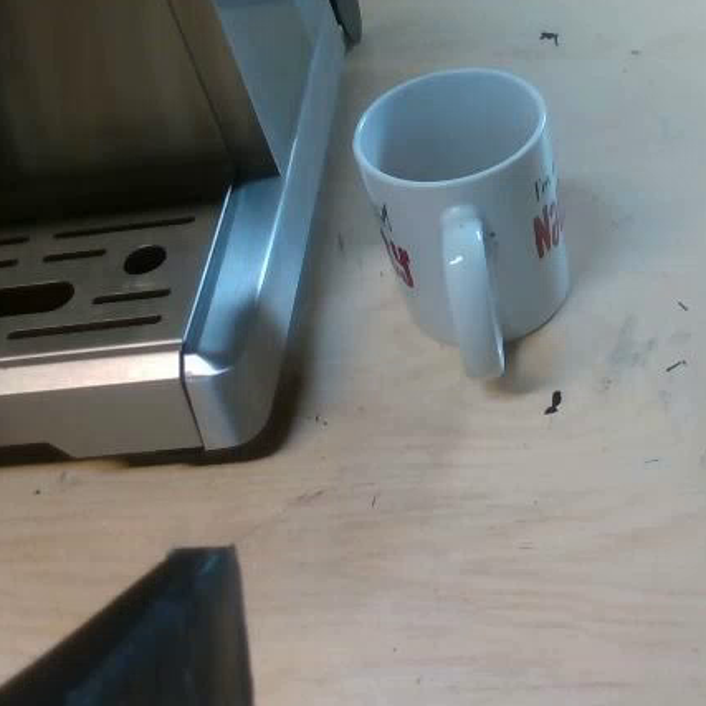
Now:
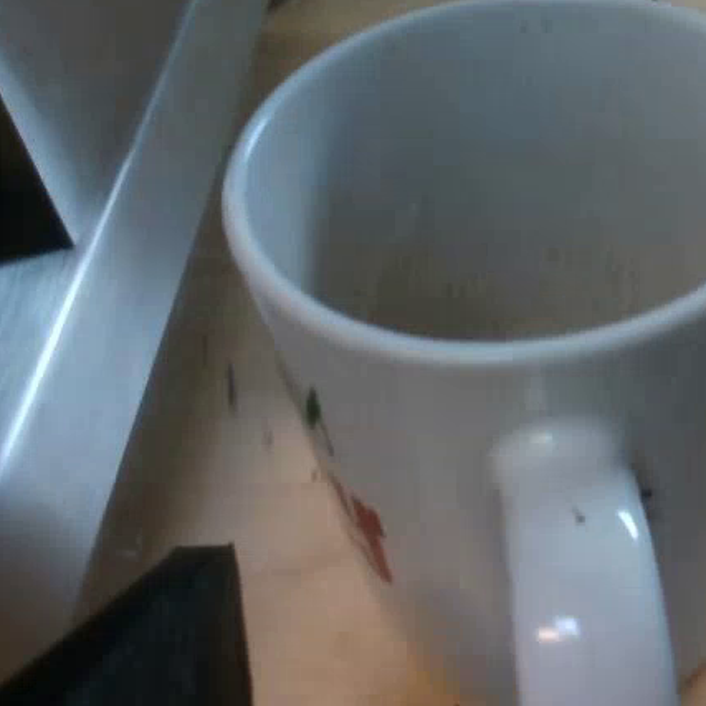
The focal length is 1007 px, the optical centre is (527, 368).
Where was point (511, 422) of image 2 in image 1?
[445, 206]
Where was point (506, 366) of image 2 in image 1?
[441, 187]
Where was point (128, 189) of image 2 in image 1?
[297, 150]
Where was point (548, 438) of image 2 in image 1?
[455, 209]
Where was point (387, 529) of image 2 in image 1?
[410, 258]
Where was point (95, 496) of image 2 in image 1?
[297, 270]
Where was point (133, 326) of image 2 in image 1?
[303, 208]
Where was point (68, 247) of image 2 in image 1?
[279, 176]
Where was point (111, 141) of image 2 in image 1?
[290, 130]
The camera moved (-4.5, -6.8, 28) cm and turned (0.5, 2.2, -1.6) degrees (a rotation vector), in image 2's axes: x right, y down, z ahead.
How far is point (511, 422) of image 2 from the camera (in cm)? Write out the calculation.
Match in image 1: (445, 206)
Lens distortion: small
Without the rotation = (445, 206) rotated by (-0.5, -2.2, 1.6) degrees = (411, 212)
Disparity in y = 212 - 422 = -210 px
Pixels from centre = 212 - 368 = -156 px
Depth = (focal length × move down - pixels from centre × move ahead) / disparity = (1007 × (-6.8) - (-156) × 28) / (-210) = (-6847.6 - (-4368)) / (-210) = -2479.6 / (-210) = 11.8 cm
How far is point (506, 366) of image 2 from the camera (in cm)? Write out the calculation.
Match in image 1: (441, 187)
Lens distortion: small
Without the rotation = (441, 187) rotated by (-0.5, -2.2, 1.6) degrees = (407, 192)
Disparity in y = 192 - 366 = -174 px
Pixels from centre = 192 - 368 = -176 px
Depth = (focal length × move down - pixels from centre × move ahead) / disparity = (1007 × (-6.8) - (-176) × 28) / (-174) = (-6847.6 - (-4928)) / (-174) = -1919.6 / (-174) = 11.0 cm
